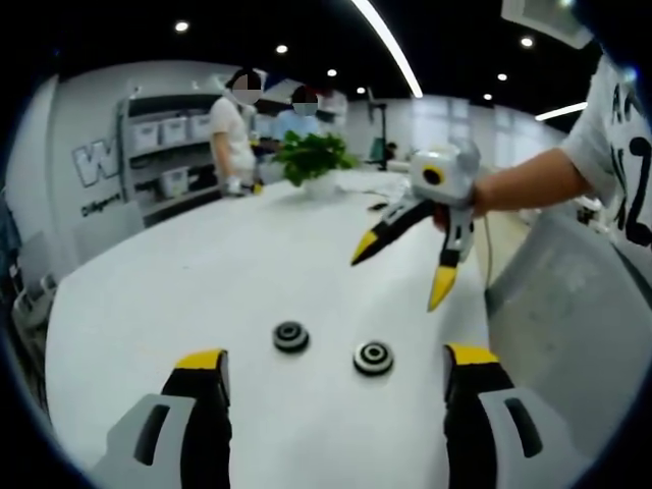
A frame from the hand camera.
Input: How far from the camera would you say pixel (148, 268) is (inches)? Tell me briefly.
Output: Roughly 16.2 inches from the viewpoint.
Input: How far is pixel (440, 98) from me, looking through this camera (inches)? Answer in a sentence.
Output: I'd say 148.8 inches.
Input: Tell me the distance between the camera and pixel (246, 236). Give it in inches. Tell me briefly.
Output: Roughly 22.2 inches from the viewpoint.
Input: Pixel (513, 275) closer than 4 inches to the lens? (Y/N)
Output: N
